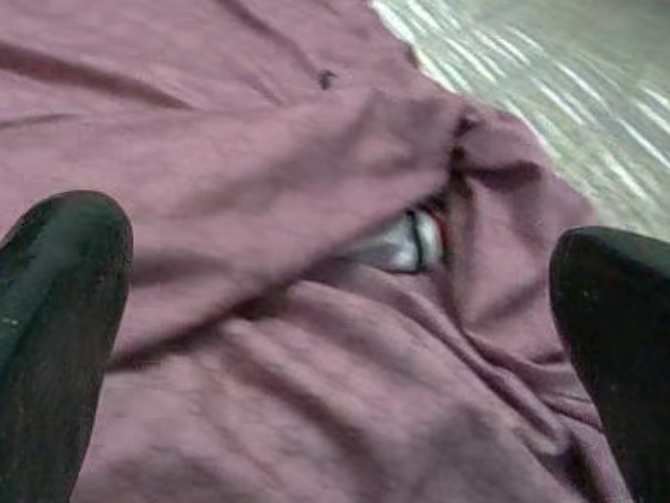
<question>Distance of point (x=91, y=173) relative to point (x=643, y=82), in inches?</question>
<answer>Close to 31.9in.</answer>
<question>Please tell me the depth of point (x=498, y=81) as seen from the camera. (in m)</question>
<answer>That's 0.693m.</answer>
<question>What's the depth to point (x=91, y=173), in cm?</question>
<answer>The camera is 25.4cm from point (x=91, y=173).</answer>
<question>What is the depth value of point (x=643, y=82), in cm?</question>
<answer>Somewhere near 87.9cm.</answer>
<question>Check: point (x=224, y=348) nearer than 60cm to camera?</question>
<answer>Yes.</answer>
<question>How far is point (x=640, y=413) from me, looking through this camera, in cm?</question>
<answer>Somewhere near 8.4cm.</answer>
